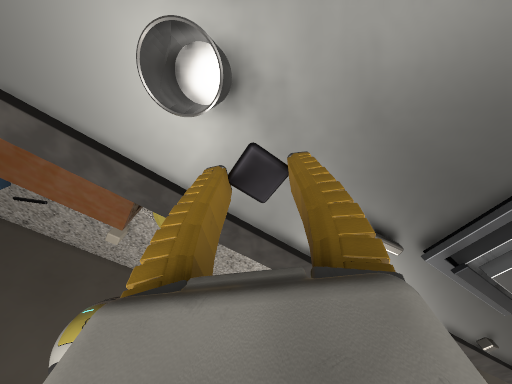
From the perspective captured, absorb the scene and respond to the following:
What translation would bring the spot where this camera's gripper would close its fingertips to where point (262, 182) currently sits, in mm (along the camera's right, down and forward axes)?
(4, 6, 0)

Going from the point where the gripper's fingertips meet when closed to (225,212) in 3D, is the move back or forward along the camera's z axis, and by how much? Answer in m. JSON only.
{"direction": "back", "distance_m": 0.024}

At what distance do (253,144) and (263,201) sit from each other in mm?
54

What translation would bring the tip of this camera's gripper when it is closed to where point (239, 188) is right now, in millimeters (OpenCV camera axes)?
(-17, 11, 4)

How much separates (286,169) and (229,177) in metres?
0.05

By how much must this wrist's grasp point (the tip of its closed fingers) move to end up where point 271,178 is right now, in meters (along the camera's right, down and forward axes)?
(0.012, 0.003, -0.002)

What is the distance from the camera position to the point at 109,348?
0.136 ft

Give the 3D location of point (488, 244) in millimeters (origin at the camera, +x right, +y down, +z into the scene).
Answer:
(491, 111, 397)

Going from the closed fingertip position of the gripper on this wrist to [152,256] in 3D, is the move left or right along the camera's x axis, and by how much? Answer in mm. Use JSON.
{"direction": "left", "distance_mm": 46}

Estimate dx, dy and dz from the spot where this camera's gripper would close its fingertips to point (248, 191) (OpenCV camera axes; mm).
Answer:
(-9, 14, 5)

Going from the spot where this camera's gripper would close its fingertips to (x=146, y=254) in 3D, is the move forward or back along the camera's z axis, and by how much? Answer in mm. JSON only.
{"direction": "back", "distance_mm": 87}

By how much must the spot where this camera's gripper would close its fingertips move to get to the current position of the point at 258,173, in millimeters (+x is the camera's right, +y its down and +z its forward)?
(0, -2, -5)

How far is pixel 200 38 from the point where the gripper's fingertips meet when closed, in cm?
20.7

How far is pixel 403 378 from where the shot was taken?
30mm

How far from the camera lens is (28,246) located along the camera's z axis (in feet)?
4.65

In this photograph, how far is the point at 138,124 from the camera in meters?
0.32

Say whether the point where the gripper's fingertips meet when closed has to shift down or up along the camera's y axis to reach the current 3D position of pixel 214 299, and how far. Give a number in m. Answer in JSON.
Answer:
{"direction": "down", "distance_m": 0.041}

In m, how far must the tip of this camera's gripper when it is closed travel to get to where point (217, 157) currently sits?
0.20

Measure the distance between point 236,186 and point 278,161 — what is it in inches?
1.72

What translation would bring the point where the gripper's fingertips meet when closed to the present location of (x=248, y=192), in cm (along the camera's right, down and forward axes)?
(-0.9, 1.5, 0.5)
